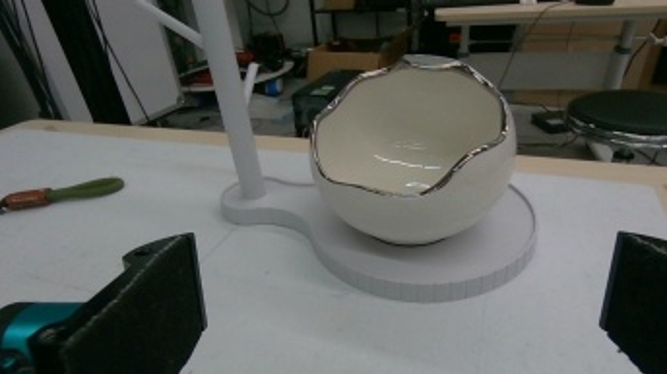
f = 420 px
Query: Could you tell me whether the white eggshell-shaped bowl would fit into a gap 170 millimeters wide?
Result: Yes.
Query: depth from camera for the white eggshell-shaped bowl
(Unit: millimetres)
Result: 315 millimeters.
